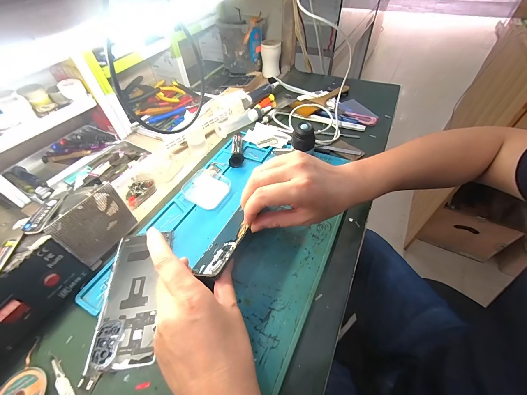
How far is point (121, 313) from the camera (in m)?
0.267
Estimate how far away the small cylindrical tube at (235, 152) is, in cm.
43.1
